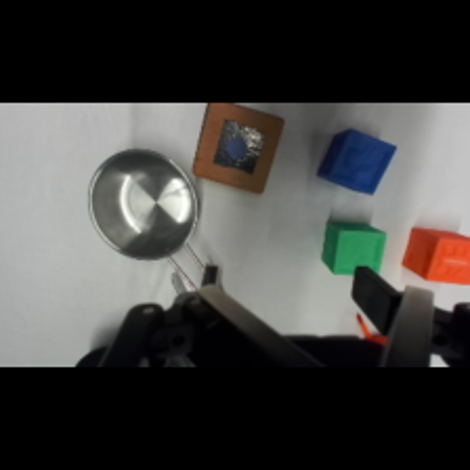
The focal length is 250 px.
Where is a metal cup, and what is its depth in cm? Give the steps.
Pixel: (143, 202)
Edge pixels: (132, 256), (175, 167)
Size in the image = sqrt((175 - 132)^2 + (256 - 167)^2) = 99 px
Actual size ≈ 12.9 cm
Distance = focal length * actual size / size in the image = 250 * 12.9 / 99 = 32.6 cm
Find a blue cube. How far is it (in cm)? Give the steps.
Pixel: (357, 160)
Edge pixels: (344, 187), (366, 135)
Size in the image = sqrt((366 - 344)^2 + (187 - 135)^2) = 56 px
Actual size ≈ 6.0 cm
Distance = focal length * actual size / size in the image = 250 * 6.0 / 56 = 26.8 cm
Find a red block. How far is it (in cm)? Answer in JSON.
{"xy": [439, 254], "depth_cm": 30.5}
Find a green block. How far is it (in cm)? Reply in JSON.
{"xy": [353, 246], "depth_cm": 31.1}
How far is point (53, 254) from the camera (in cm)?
38.5
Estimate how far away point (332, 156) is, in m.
0.300
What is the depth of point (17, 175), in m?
0.358
